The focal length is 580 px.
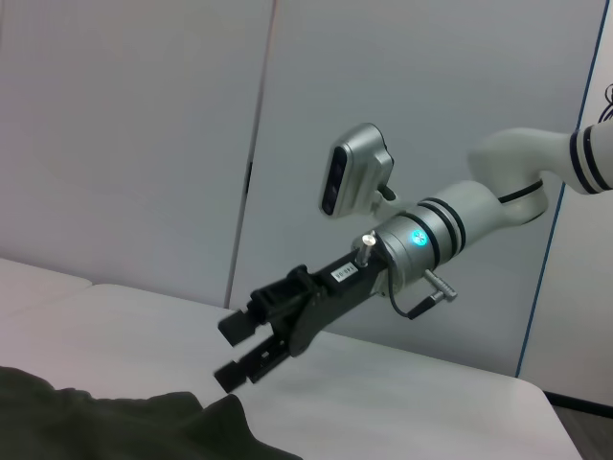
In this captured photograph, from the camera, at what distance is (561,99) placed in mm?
707

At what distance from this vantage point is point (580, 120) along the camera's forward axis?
2.324 ft

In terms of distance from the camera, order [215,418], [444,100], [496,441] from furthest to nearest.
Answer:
[444,100], [496,441], [215,418]

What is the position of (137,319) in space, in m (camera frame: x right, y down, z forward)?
(-0.192, 0.101, 0.692)

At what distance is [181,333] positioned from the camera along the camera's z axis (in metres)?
0.673

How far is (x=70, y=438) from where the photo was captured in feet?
1.254

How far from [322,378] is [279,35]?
434mm

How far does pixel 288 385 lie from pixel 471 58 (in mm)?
448

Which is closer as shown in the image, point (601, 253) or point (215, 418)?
point (215, 418)

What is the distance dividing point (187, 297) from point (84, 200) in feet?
0.660

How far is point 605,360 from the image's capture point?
205.7 cm

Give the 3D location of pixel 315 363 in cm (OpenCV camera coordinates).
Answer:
(1.7, 14.4, 64.9)

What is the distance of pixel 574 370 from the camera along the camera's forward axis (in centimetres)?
208.0

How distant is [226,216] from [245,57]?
0.211 meters

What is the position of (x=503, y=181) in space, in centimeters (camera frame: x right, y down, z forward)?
(19.7, -5.1, 57.0)

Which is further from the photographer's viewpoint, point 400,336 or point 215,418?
point 400,336

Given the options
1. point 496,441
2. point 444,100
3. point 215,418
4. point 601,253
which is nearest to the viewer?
point 215,418

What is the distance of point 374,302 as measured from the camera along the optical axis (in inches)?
30.09

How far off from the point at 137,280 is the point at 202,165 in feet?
0.620

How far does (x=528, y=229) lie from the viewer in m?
0.726

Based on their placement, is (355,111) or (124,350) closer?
(124,350)

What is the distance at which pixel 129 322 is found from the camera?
2.229 feet

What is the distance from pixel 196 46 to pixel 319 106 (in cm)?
18.3
